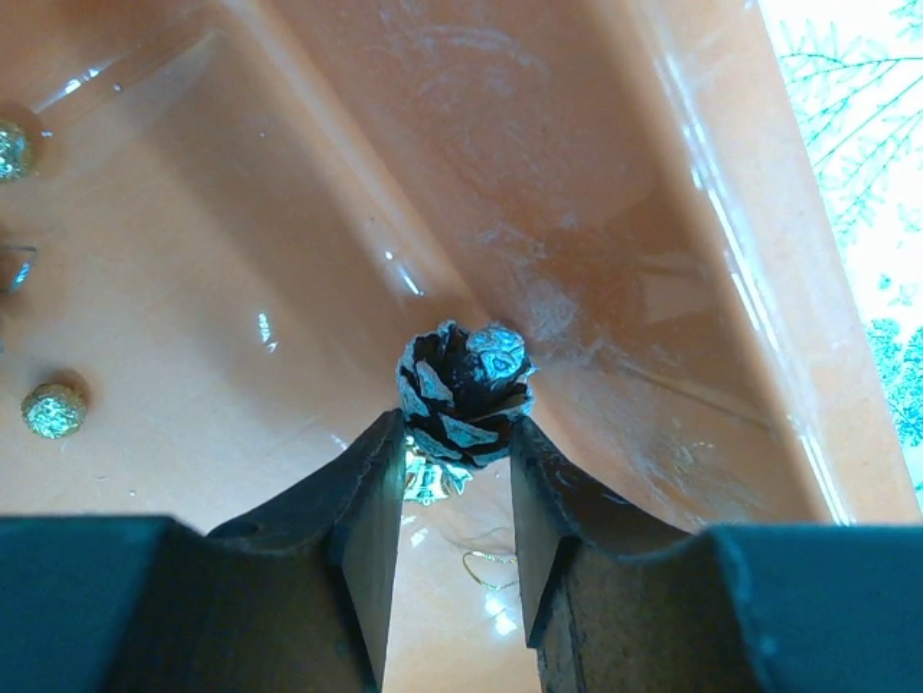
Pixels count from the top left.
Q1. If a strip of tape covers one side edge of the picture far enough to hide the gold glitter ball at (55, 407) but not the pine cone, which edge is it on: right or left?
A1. left

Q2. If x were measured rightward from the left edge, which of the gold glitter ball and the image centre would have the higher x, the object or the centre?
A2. the centre

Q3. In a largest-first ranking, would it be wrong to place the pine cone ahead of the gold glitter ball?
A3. no

